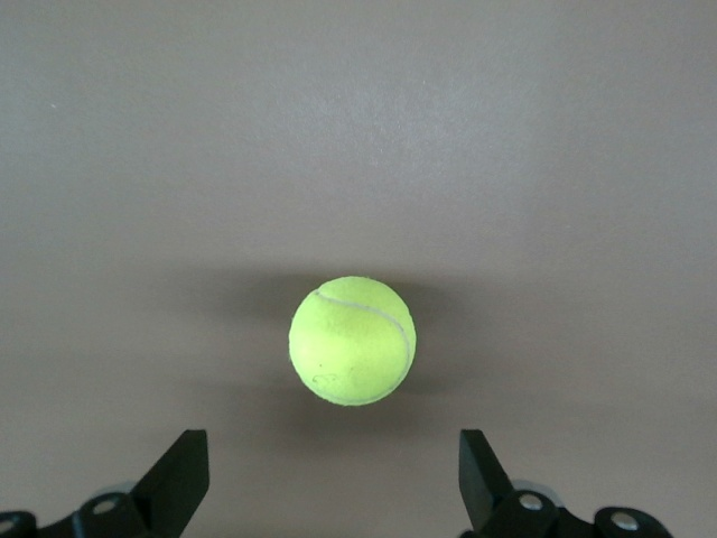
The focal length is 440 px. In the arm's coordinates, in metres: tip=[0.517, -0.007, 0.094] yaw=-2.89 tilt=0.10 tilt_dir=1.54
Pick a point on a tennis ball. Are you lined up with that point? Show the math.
Tennis ball: pixel (352, 335)
Where the gripper would land: (343, 382)
Offset right in the image ~ 0.005 m
Offset up in the image ~ 0.024 m
Image right, in the arm's axes = (cos(yaw), sin(yaw)) = (cos(-2.89), sin(-2.89)) = (-0.969, -0.249)
Image up, in the arm's axes = (-sin(yaw), cos(yaw)) = (0.249, -0.969)
Move = offset right * image right + offset up * image up = 0.005 * (-0.969, -0.249) + 0.024 * (0.249, -0.969) = (0.001, -0.025) m
Goal = tip + move = (0.517, -0.007) + (0.001, -0.025) = (0.518, -0.032) m
Length of the move = sqrt(0.001**2 + (-0.025)**2) = 0.025 m
Lined up (within 0.02 m)? 0.025 >= 0.02, so no
